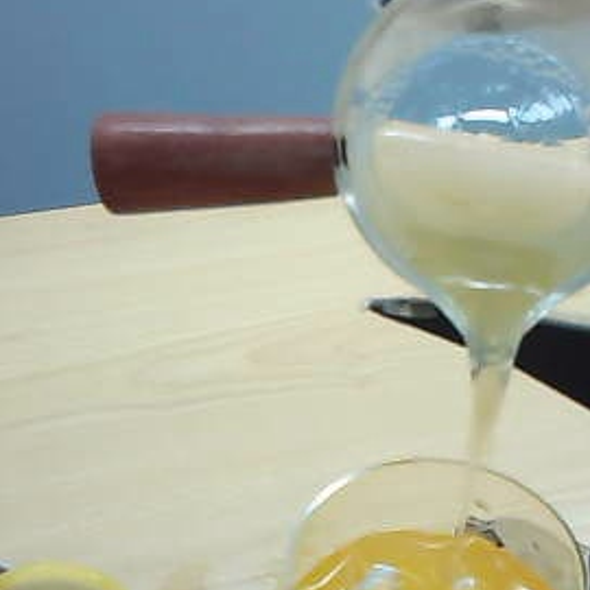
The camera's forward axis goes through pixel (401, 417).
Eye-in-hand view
Using the camera axes x right, y down, z forward, what are the x, y, z coordinates of the reddish-brown stub handle in inches? Answer: (-1.8, -1.9, 7.3)
